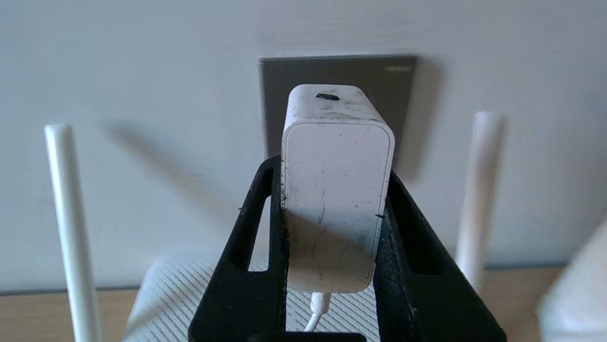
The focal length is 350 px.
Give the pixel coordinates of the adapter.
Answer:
(334, 200)

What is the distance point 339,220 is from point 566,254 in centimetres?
31.6

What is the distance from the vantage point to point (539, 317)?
0.256 metres

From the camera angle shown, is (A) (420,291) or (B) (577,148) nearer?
(A) (420,291)

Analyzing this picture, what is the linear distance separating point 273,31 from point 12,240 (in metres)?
0.247

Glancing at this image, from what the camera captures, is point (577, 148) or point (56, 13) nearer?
point (56, 13)

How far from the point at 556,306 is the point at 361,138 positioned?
0.244m

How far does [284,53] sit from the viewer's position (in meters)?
0.195

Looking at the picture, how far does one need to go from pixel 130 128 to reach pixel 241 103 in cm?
7.1

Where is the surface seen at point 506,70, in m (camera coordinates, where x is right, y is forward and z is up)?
(0.124, 0.217, 0.061)

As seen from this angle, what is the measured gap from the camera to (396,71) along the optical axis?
0.653 ft

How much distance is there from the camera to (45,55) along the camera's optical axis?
0.185 m

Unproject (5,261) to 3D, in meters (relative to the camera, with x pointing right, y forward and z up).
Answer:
(-0.236, 0.265, -0.072)

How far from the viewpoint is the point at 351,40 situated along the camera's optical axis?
19.5cm

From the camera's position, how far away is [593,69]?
0.223 metres

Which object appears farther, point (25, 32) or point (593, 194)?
point (593, 194)

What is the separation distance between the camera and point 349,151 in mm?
92

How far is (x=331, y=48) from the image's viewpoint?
0.642 feet
